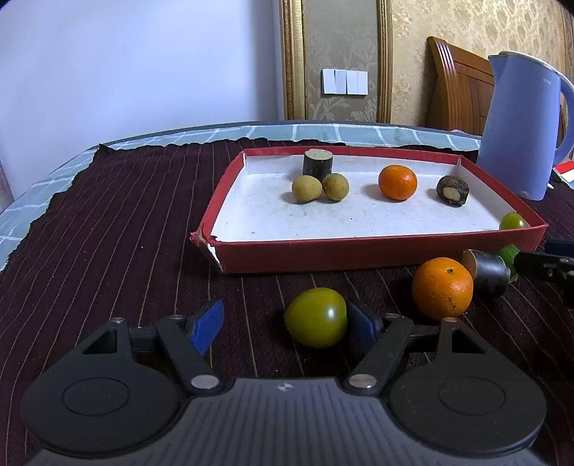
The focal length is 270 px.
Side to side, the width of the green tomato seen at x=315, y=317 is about 3 centimeters.
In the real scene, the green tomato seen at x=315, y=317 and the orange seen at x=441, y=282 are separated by 8 centimeters, point to point.
